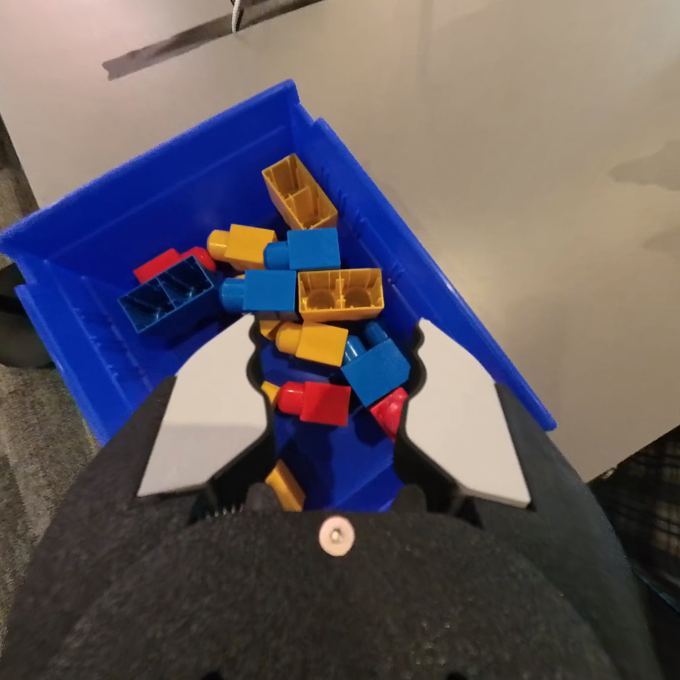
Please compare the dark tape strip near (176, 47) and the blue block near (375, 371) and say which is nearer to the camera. the blue block
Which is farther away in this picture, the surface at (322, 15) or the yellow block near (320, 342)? the surface at (322, 15)
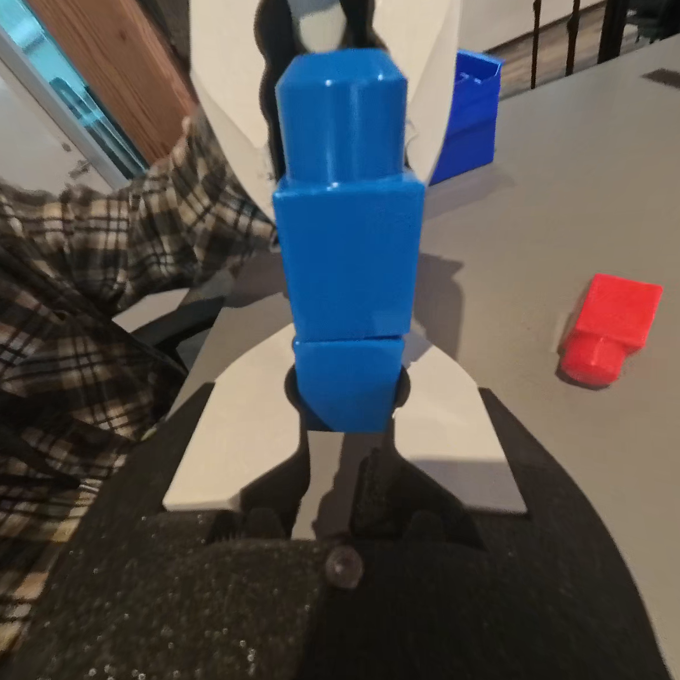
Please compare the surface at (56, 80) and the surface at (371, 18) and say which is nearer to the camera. the surface at (371, 18)
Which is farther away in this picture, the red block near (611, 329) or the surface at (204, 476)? the red block near (611, 329)
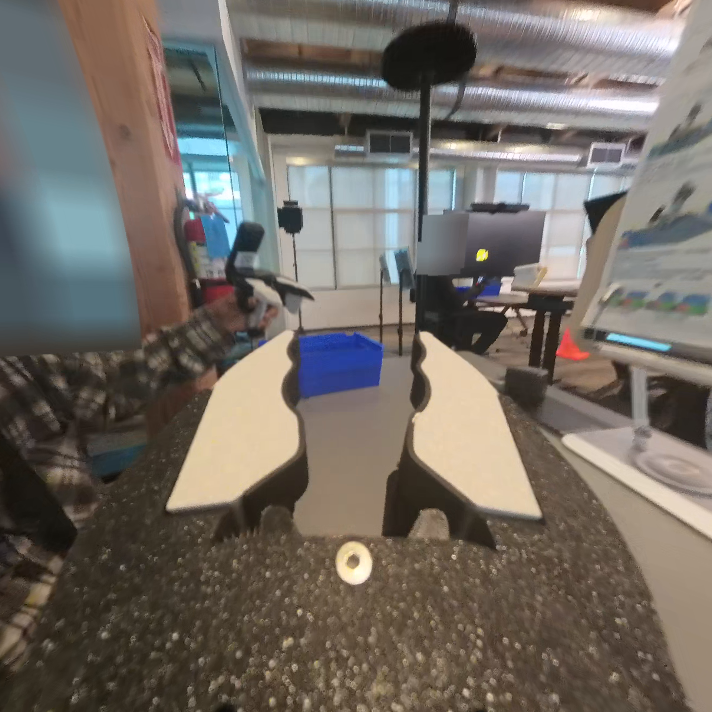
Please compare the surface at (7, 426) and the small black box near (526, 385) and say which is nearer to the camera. the surface at (7, 426)
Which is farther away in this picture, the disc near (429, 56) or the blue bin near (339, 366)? the disc
